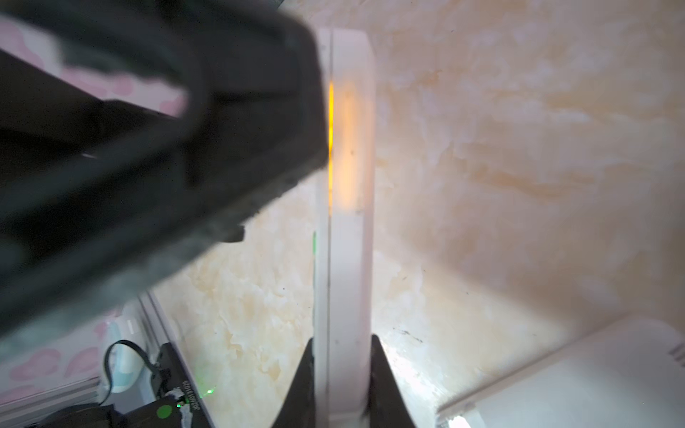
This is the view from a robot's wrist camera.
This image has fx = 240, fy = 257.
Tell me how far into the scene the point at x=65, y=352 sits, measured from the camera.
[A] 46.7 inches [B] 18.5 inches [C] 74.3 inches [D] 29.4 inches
[B] 18.5 inches
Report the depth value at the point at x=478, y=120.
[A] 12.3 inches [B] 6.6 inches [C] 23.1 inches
[B] 6.6 inches
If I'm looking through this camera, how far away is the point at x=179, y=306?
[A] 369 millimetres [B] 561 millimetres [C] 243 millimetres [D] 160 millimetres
[A] 369 millimetres
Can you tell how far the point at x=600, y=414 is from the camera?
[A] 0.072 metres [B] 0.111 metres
[B] 0.111 metres
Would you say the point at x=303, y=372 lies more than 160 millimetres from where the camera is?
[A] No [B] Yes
[A] No
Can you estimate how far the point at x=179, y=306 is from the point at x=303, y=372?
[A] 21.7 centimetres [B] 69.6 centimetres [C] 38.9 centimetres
[C] 38.9 centimetres
